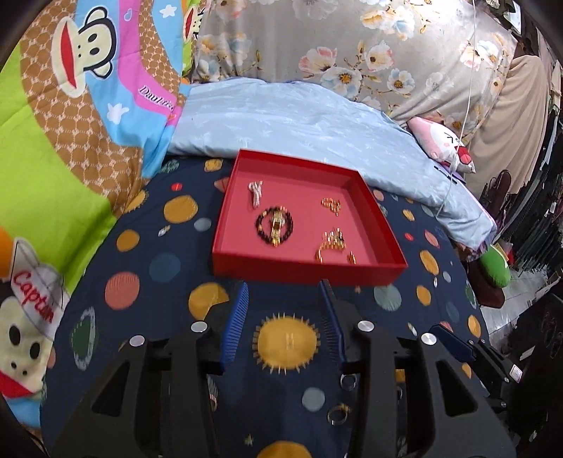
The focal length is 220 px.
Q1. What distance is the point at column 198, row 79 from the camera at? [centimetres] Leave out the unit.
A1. 88.5

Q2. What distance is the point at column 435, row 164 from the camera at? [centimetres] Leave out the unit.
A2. 79.8

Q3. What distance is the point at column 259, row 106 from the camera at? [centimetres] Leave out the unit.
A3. 65.4

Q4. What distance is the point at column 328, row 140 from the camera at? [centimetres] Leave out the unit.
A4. 54.8

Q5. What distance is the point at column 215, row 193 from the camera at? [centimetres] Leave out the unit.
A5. 34.5

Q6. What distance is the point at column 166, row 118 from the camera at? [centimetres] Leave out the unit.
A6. 39.0

